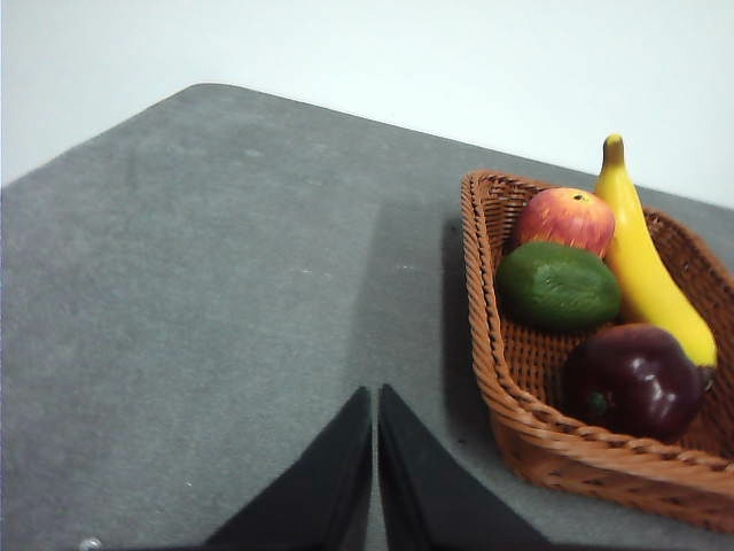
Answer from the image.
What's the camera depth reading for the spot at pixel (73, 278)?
roughly 12.2 inches
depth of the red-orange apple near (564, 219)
roughly 14.6 inches
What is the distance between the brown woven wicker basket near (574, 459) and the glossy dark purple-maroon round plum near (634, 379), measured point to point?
roughly 2.6 inches
